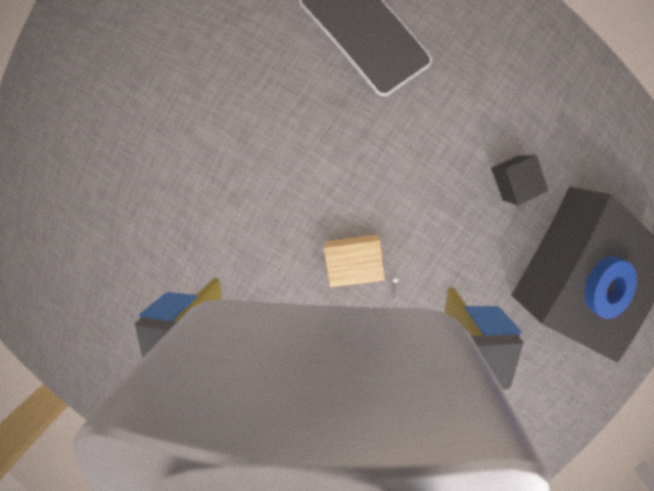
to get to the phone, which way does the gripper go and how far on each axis Right: 1.1 in, up: 7.6 in, forward: 9.3 in
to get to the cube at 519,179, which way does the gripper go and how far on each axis Right: 7.2 in, up: 1.7 in, forward: 8.0 in
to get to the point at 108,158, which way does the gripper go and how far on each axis Left: 12.2 in, up: 3.2 in, forward: 9.5 in
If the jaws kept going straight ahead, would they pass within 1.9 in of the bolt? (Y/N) N
